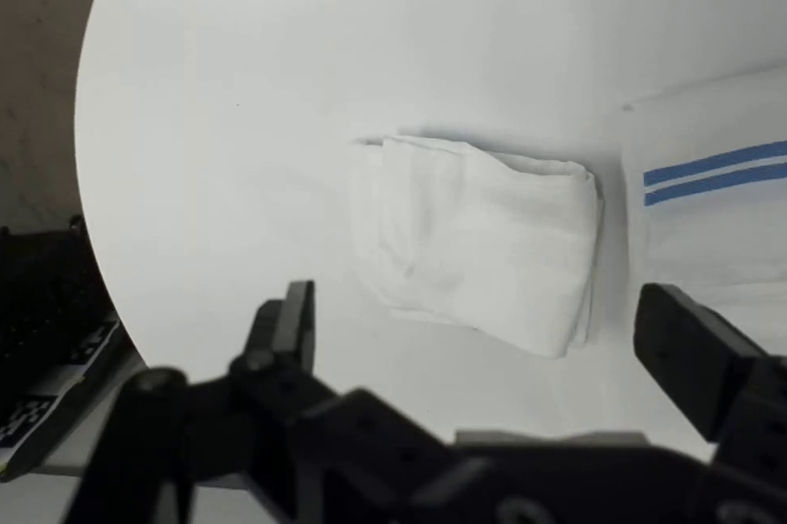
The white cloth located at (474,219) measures 190 mm across.
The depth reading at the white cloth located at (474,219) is 421 mm.
